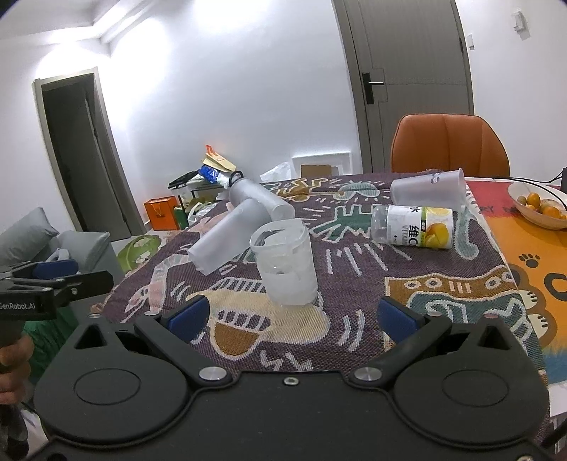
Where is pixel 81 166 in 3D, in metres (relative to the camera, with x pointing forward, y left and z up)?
(2.321, 2.478, 0.807)

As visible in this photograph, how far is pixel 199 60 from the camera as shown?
1.74 m

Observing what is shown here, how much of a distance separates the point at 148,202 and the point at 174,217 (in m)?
0.41

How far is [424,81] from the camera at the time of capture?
1.38 meters

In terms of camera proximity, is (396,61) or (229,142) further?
(229,142)

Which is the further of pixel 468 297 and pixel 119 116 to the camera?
pixel 119 116

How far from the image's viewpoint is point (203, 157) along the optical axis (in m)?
2.19

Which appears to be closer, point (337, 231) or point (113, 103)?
point (337, 231)

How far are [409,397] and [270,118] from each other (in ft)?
6.65

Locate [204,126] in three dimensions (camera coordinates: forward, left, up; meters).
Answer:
(2.035, 0.733, 0.921)

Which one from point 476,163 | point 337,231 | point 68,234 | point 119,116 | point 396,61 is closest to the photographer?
point 337,231

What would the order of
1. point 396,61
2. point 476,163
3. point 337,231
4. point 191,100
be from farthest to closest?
point 191,100, point 396,61, point 476,163, point 337,231

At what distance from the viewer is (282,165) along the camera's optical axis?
73.70 inches

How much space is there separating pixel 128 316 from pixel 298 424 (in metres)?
0.42

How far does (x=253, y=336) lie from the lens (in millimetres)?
292

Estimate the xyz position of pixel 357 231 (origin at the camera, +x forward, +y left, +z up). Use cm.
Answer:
(45.2, -11.7, 0.7)

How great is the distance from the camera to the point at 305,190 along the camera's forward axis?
66.4 centimetres

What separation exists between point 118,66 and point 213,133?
1.49m

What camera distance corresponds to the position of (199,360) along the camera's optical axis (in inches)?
2.41

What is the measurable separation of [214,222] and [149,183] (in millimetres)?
2413

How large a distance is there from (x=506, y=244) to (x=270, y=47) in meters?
1.91

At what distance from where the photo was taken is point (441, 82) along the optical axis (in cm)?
133.7

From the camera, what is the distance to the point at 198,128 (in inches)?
81.14
